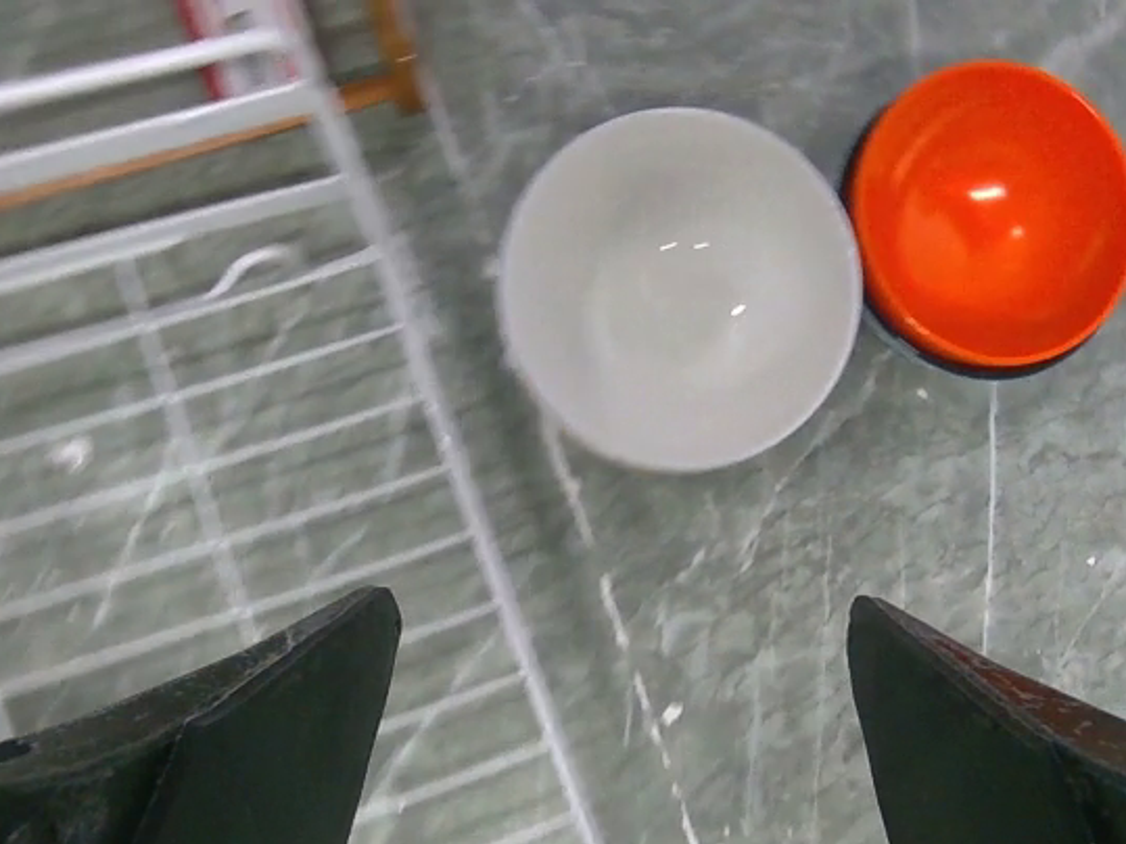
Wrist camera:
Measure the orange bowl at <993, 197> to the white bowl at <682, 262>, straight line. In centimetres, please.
13.5 cm

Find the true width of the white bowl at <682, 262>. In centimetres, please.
11.7 cm

